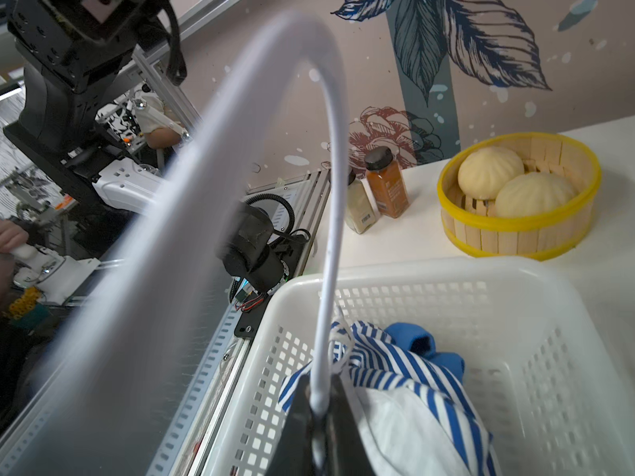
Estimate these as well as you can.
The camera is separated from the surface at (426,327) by 27.2 centimetres.
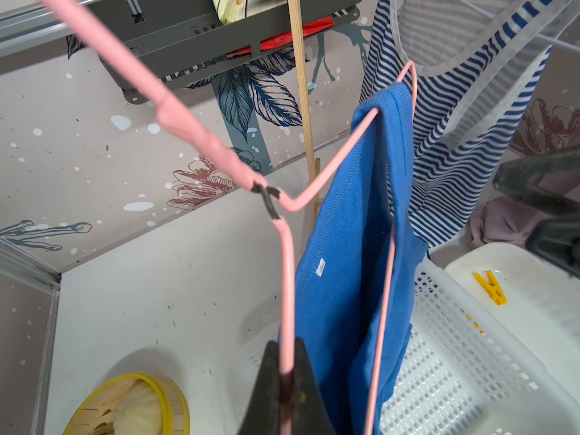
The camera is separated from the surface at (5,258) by 49.6 centimetres.
